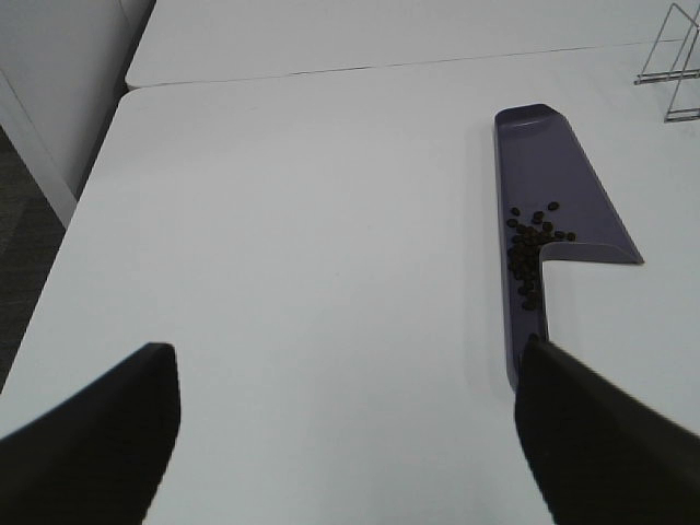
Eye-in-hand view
I'd like the distance from the camera to point (304, 260).
around 49.7 centimetres
I'd like the distance from the camera to the dustpan at (547, 186).
around 54.3 centimetres
I'd like the distance from the camera to point (621, 280).
around 46.4 centimetres
I'd like the distance from the camera to point (669, 84).
around 64.9 centimetres
